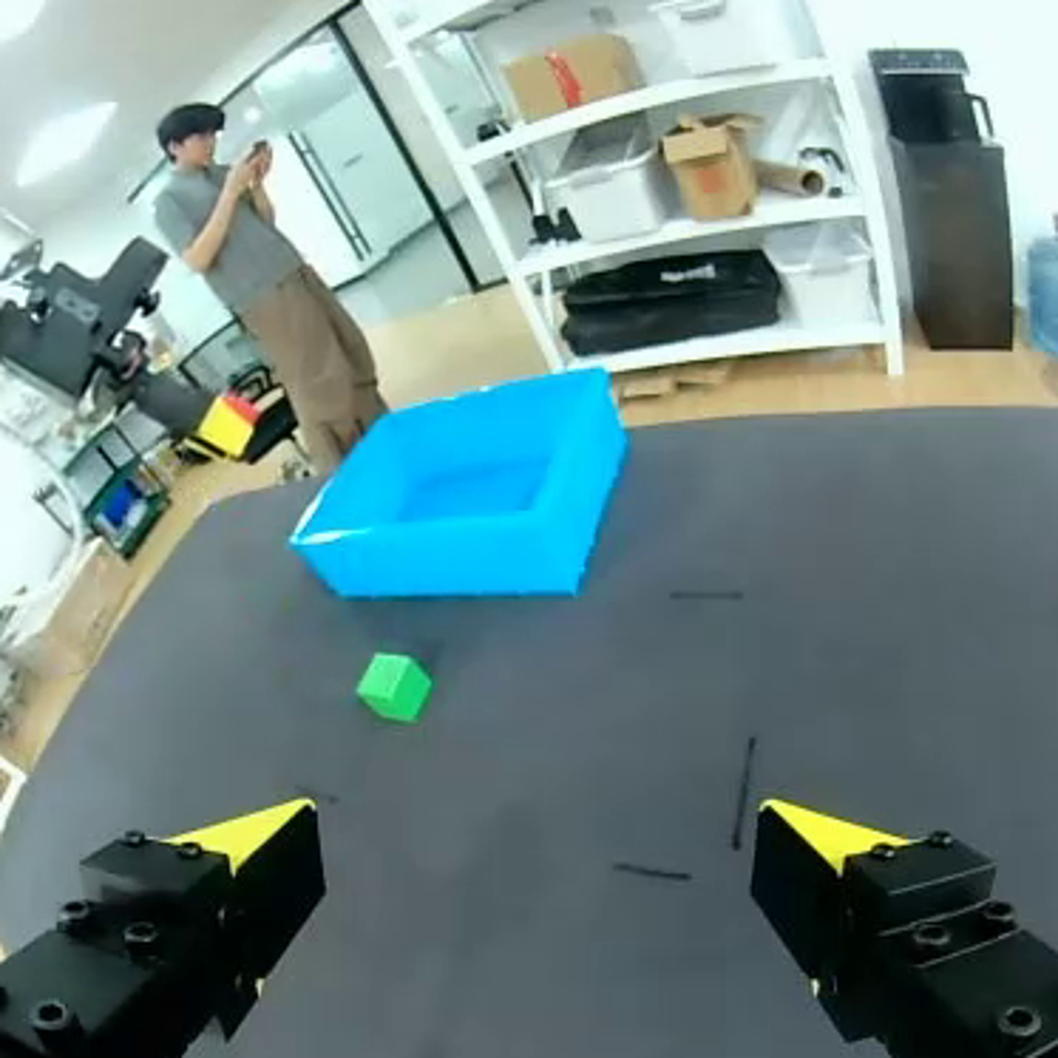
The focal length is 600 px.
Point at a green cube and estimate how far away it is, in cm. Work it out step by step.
Location: (395, 687)
Edges: (365, 672), (426, 703)
Apparent size = √((426 - 365)² + (703 - 672)²) = 68 px
Physical size ≈ 4.4 cm
Depth = focal length × physical size / apparent size = 600 × 4.4 / 68 = 38.8 cm
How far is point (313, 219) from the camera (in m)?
3.14
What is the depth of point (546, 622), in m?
0.38
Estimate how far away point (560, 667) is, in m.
0.35
